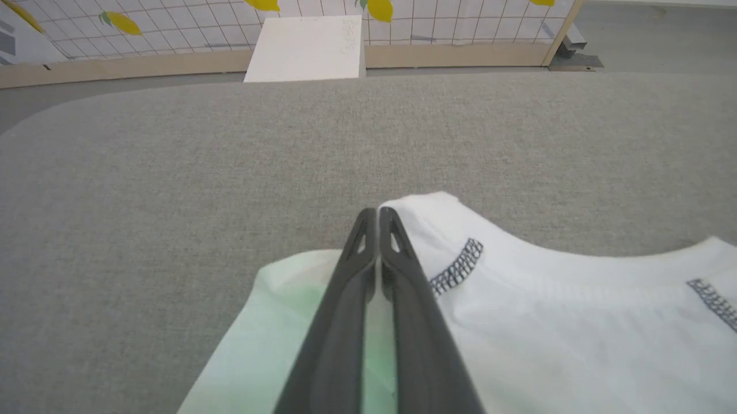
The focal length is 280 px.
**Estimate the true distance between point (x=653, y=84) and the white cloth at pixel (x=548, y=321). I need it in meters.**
0.194 m

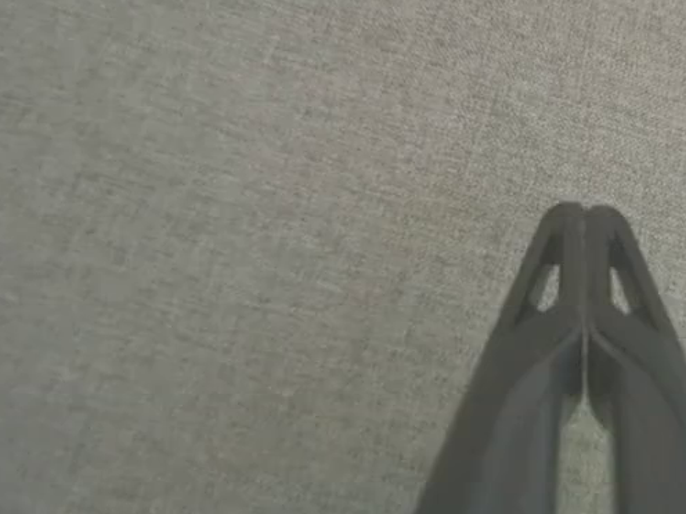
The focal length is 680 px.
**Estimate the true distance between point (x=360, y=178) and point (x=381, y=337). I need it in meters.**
0.032 m

